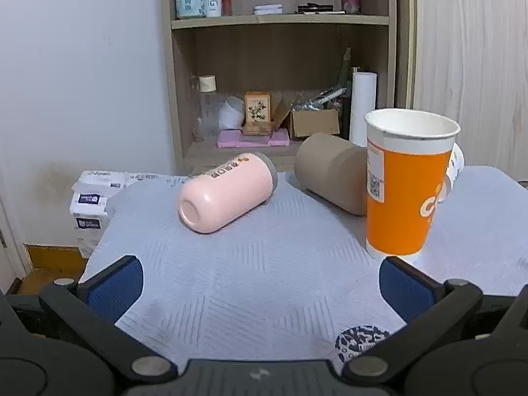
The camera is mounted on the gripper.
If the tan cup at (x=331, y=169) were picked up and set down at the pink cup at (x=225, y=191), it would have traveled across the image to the left.
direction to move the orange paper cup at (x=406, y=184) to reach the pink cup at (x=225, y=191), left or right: left
